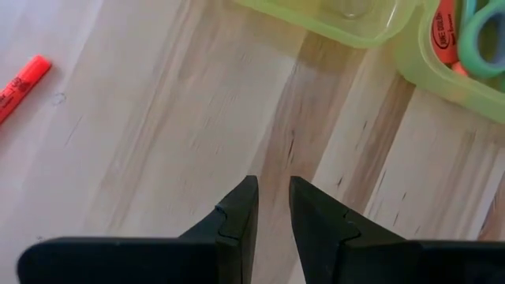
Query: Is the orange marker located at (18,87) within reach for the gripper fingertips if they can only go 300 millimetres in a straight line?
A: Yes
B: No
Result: A: Yes
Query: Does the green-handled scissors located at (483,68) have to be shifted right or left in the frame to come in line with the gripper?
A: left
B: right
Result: A: left
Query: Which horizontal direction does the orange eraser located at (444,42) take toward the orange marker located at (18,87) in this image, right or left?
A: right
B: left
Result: B: left
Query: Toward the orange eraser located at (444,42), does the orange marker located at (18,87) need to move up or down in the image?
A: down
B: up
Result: B: up
